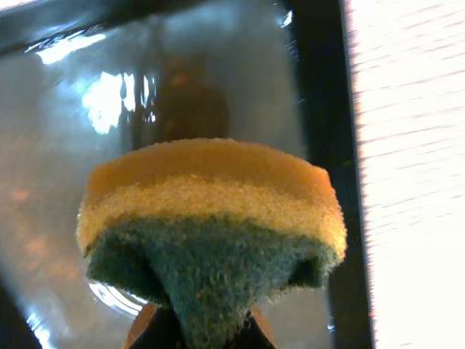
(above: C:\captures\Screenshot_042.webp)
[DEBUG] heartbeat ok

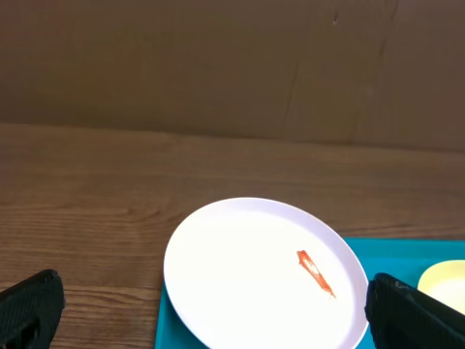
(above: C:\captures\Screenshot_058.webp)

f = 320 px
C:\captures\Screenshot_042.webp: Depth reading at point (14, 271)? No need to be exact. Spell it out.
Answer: One hundred fifty-six millimetres
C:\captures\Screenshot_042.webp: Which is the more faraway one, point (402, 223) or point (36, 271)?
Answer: Point (402, 223)
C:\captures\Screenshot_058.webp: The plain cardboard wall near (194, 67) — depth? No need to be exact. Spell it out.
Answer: Five hundred fifty millimetres
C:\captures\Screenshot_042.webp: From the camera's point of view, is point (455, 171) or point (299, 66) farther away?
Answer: Point (455, 171)
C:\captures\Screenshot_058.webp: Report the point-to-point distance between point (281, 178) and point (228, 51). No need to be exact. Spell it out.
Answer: Two hundred thirty-five millimetres
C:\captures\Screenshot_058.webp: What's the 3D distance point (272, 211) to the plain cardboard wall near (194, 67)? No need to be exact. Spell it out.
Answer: Three hundred twenty-one millimetres
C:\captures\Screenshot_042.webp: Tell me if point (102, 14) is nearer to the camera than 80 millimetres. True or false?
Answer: False
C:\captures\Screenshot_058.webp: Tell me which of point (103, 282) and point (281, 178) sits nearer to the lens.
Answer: Point (103, 282)
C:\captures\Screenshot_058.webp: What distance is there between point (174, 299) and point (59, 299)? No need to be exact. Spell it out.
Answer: One hundred seventy millimetres
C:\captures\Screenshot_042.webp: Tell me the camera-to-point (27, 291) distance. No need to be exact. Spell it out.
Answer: One hundred sixty-two millimetres
